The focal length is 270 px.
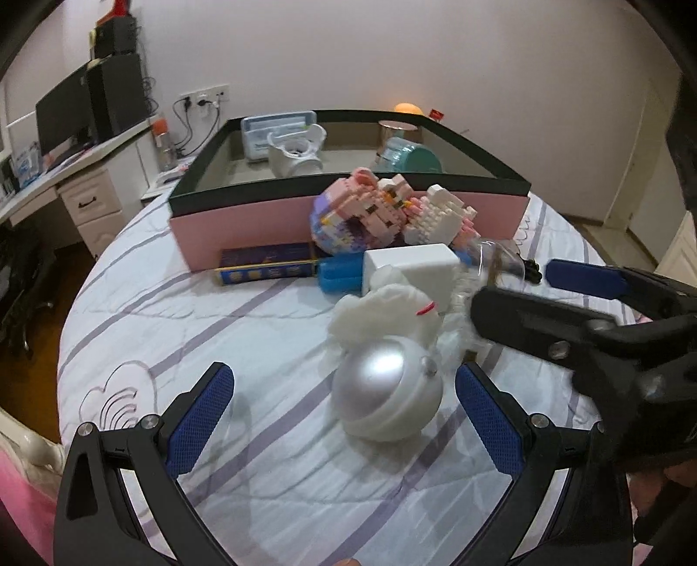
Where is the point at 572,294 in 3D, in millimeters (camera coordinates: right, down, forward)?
(197, 7, 167)

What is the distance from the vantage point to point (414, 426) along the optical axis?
87mm

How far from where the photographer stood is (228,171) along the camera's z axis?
28.0 centimetres

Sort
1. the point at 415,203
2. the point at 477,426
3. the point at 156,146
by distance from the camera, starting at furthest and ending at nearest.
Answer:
the point at 156,146, the point at 415,203, the point at 477,426

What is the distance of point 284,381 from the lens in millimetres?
122

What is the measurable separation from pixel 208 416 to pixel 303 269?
10.8 cm

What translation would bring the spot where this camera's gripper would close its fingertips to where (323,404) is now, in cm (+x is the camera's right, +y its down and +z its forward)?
(-0.8, 1.9, -1.6)

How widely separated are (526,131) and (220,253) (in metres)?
1.916

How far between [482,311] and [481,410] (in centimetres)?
3.6

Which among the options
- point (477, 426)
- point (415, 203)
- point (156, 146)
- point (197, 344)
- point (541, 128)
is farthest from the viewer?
point (541, 128)

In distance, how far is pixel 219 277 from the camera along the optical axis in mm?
160

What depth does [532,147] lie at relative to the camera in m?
1.291

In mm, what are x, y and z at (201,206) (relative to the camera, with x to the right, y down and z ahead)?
(-86, -50, 143)

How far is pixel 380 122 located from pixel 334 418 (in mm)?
303

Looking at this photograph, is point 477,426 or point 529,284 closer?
point 477,426

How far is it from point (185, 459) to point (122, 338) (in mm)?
114

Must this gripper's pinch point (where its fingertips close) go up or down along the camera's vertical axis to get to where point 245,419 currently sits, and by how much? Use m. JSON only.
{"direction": "down", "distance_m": 0.026}

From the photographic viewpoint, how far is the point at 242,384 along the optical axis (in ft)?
0.389

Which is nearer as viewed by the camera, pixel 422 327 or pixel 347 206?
pixel 422 327

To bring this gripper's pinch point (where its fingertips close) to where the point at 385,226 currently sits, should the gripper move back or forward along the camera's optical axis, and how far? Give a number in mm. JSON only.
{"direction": "forward", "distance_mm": 19}

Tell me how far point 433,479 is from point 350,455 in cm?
3.9

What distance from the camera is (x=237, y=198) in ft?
0.480

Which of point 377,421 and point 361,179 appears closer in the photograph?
point 377,421

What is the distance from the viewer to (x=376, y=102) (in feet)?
3.572

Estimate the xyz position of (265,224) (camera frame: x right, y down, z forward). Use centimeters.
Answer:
(-4.9, -3.9, 16.2)

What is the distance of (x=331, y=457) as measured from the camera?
0.098 metres

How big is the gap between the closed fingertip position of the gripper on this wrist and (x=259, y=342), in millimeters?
44
